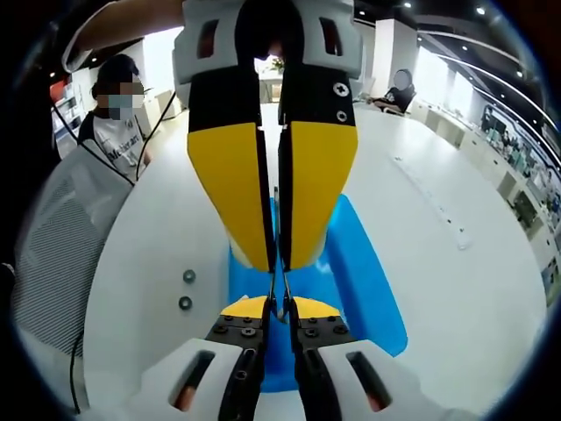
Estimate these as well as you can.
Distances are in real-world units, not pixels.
What's the distance between the spot at pixel 375,196 and the spot at pixel 205,216?
0.260 meters

Next, the distance between the spot at pixel 209,150 and the spot at pixel 146,89.
4.220 meters

Could you estimate how far the spot at pixel 205,216 is from the camera?
0.240 meters

I'd like to know how much farther the spot at pixel 146,89 is than the spot at pixel 382,174 from where the camera is.
1.952 meters

Work out how far the spot at pixel 259,308 is from the camera's viewpoint.
0.089 meters

Given the spot at pixel 209,150 and the spot at pixel 142,190, return the one closer to the camera.
the spot at pixel 209,150

distance from camera to the spot at pixel 375,196?
0.272 meters

